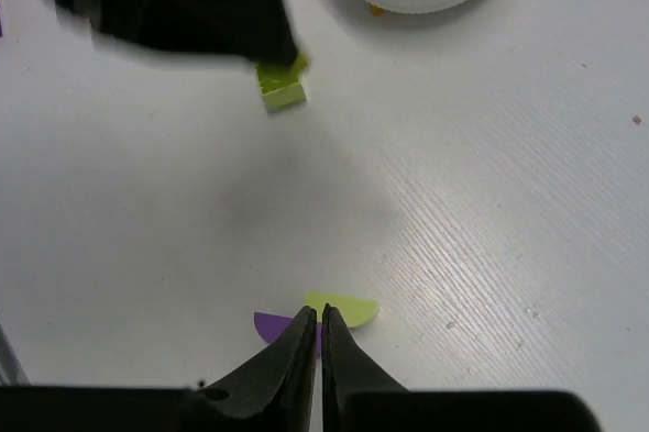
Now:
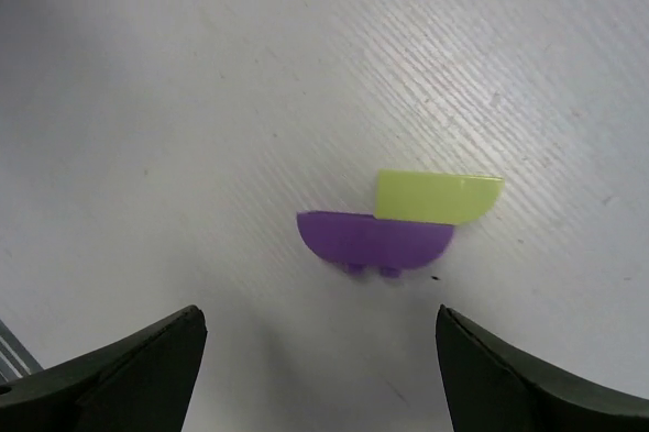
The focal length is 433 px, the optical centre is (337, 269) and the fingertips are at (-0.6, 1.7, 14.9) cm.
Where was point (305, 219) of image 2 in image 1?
[259, 316]
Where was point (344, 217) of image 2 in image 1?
[283, 317]
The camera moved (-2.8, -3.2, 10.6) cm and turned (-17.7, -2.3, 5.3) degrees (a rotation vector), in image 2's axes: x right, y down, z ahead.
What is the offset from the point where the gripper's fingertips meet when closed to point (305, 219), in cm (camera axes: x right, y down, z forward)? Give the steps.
Match in image 1: (259, 316)
Lens distortion: small
Corrected for the turn = (259, 316) rotated by (17.7, 2.3, -5.3) degrees = (275, 188)
Shift in y = 188 - 219 = -31 px
Pixels from centre = 188 - 269 = -81 px
Depth = (focal length * move down - pixels from centre * move ahead) / shift = (433 * (-3.2) - (-81) * 10.6) / (-31) = (-1385.6 - (-858.6)) / (-31) = -527 / (-31) = 17.0 cm
Right of the camera = (x - centre x) * depth / focal length = (305 - 337) * 17.0 / 433 = -1.3 cm
Down from the camera = (y - centre y) * depth / focal length = (219 - 269) * 17.0 / 433 = -2.0 cm
Offset = (right, down, depth) - fingertips = (-1.3, -2.0, 17.0) - (-0.6, 1.7, 14.9) = (-0.7, -3.7, 2.1) cm
Between the fingers? no
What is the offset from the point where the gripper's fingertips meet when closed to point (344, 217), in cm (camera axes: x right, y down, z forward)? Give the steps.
Match in image 1: (283, 317)
Lens distortion: small
Corrected for the turn = (283, 317) rotated by (17.7, 2.3, -5.3) degrees = (299, 186)
Shift in x = 299 - 344 = -45 px
Pixels from centre = 299 - 337 = -38 px
Depth = (focal length * move right - pixels from centre * move ahead) / shift = (433 * (-2.8) - (-38) * 10.6) / (-45) = (-1212.4 - (-402.8)) / (-45) = -809.6 / (-45) = 18.0 cm
Right of the camera = (x - centre x) * depth / focal length = (344 - 337) * 18.0 / 433 = 0.3 cm
Down from the camera = (y - centre y) * depth / focal length = (217 - 269) * 18.0 / 433 = -2.2 cm
Offset = (right, down, depth) - fingertips = (0.3, -2.2, 18.0) - (-0.6, 1.7, 14.9) = (0.9, -3.9, 3.1) cm
Between the fingers? no
